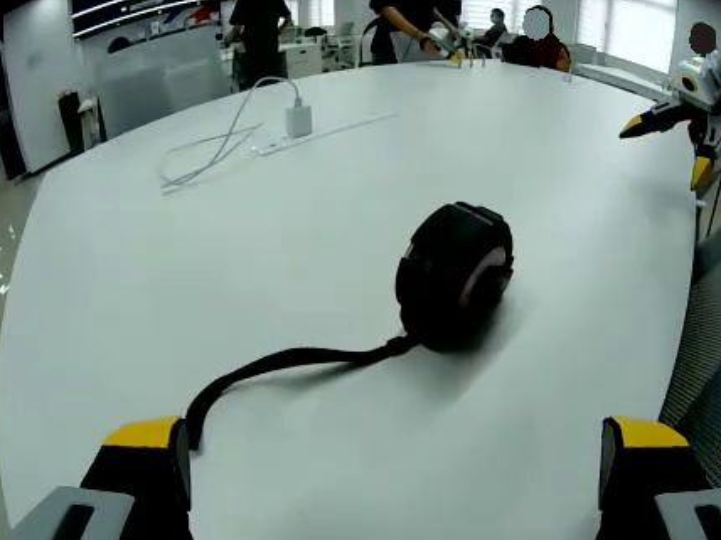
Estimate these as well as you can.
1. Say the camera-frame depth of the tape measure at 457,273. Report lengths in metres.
About 0.194m.
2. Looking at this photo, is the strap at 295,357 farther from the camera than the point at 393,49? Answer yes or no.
No.
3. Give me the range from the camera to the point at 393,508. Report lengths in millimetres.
About 155mm.
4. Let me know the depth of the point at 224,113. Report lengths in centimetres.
80.2cm or so.
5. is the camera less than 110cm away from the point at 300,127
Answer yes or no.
Yes.
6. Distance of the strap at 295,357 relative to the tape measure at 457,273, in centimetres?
It's about 10.9cm.
